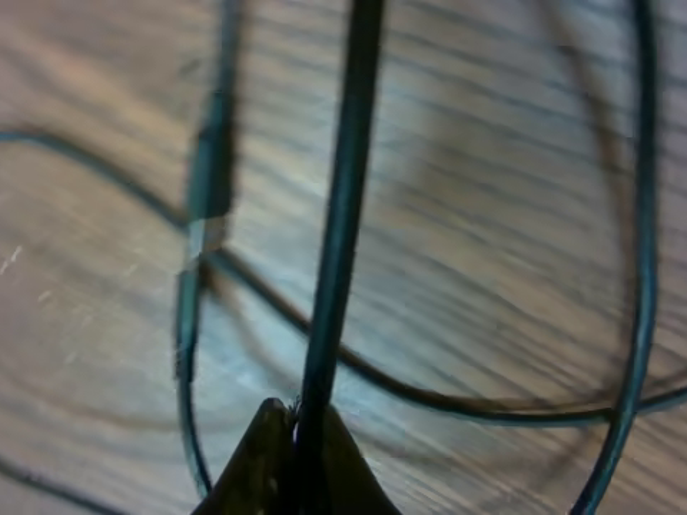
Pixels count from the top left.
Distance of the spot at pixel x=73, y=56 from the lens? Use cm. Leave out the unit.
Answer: 14.2
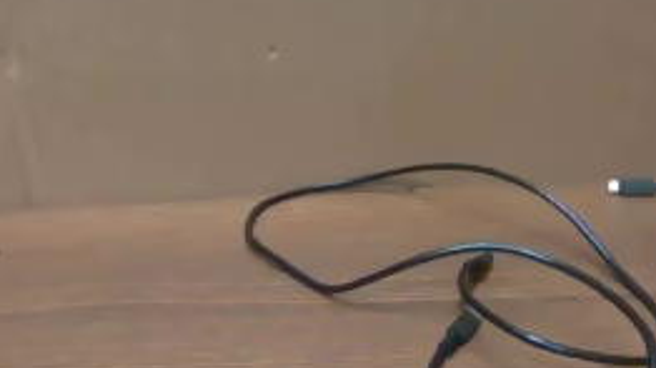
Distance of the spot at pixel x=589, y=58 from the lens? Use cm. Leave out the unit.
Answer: 62.3
